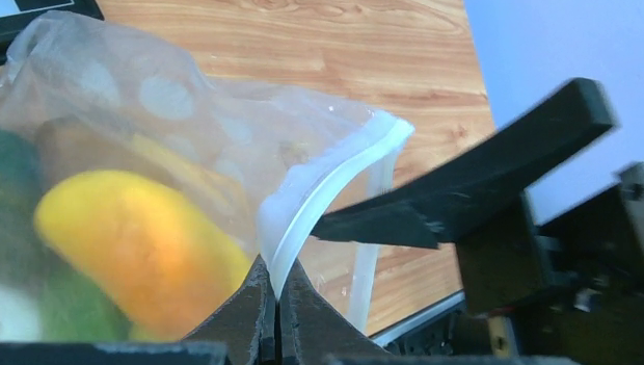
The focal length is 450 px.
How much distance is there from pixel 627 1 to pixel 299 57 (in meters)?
0.482

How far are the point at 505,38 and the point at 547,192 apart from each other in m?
0.259

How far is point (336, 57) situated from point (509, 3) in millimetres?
397

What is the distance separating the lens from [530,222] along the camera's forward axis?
185 mm

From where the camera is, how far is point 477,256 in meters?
0.208

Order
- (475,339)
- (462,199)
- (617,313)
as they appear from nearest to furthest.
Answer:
(617,313) → (462,199) → (475,339)

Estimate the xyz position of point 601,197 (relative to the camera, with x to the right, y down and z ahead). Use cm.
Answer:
(10.1, 0.6, 17.1)

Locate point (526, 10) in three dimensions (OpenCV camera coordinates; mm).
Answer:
(316, -266, 742)

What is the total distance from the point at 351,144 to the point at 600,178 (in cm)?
69.8

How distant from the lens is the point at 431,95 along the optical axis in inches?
24.86

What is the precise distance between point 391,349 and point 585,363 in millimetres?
347

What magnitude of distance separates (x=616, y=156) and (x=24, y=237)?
0.746 m

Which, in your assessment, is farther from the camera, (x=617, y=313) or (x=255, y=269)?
(x=617, y=313)

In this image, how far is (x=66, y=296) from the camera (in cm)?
23.4

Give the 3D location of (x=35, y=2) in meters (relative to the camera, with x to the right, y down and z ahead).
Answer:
(-0.186, -0.117, 0.280)

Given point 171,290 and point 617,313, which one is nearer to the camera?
point 617,313

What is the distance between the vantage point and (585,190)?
2.359 feet

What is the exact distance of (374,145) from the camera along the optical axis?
0.444ft

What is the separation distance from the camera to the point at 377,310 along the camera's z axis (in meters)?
0.478

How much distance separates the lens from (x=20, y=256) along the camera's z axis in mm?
250

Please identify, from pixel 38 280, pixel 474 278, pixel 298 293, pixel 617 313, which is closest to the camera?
pixel 298 293

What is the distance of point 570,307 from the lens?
0.555 ft

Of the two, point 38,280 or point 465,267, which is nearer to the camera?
point 465,267
